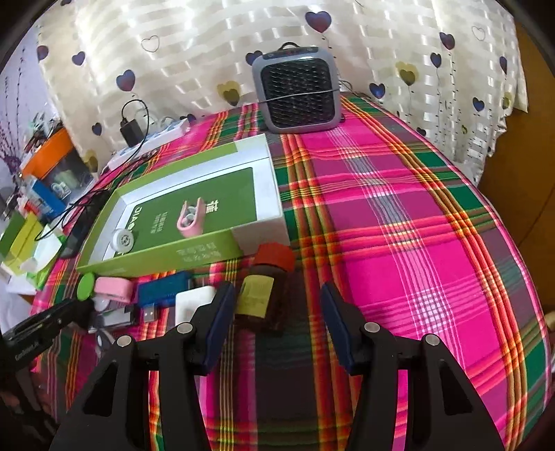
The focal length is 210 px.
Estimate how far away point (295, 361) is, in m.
0.11
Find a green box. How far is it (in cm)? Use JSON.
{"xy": [247, 229], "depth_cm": 14.7}
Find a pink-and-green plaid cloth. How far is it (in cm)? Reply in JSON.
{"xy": [384, 220], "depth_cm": 16.5}
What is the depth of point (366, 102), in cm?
37.4
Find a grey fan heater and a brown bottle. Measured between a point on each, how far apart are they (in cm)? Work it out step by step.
Grey fan heater: at (295, 80), depth ≈ 23.1 cm
Brown bottle: at (261, 311), depth ≈ 11.2 cm
Difference in the image plane ≈ 24.7 cm
Depth difference = 23.1 - 11.2 = 11.9 cm
Straight-line distance = sqrt(difference in the image plane^2 + depth difference^2) = sqrt(24.7^2 + 11.9^2) = 27.4 cm
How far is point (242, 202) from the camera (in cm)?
21.3
